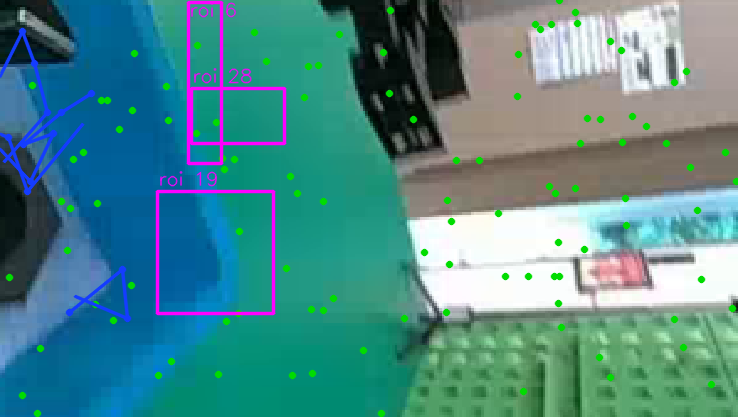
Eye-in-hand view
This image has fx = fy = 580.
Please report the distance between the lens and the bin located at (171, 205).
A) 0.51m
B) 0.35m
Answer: B) 0.35m
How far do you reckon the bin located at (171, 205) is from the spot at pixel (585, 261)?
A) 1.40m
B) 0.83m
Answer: A) 1.40m
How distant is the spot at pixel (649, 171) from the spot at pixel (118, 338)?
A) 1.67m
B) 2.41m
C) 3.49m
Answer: B) 2.41m
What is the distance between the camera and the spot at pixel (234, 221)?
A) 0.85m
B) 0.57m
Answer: B) 0.57m
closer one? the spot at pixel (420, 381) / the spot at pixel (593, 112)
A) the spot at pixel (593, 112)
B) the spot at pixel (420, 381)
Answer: B) the spot at pixel (420, 381)
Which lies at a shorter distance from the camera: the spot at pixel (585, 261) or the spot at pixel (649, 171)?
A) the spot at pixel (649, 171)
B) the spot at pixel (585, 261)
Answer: B) the spot at pixel (585, 261)
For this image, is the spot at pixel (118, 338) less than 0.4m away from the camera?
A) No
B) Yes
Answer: B) Yes
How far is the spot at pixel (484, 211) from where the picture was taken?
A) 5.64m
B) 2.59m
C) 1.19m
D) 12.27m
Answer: B) 2.59m
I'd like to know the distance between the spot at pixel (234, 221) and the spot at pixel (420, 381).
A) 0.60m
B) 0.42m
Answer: A) 0.60m
